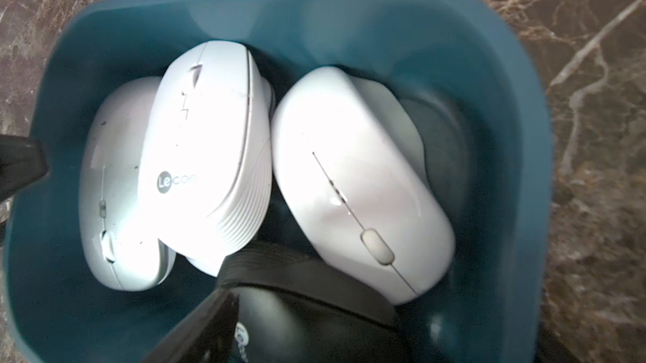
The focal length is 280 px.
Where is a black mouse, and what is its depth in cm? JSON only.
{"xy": [316, 330], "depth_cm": 9.8}
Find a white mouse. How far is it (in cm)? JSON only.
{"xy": [350, 172], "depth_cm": 10.5}
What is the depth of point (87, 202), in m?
0.153
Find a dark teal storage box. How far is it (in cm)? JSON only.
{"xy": [96, 321], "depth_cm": 14.9}
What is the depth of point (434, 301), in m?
0.125
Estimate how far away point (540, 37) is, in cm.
12.3
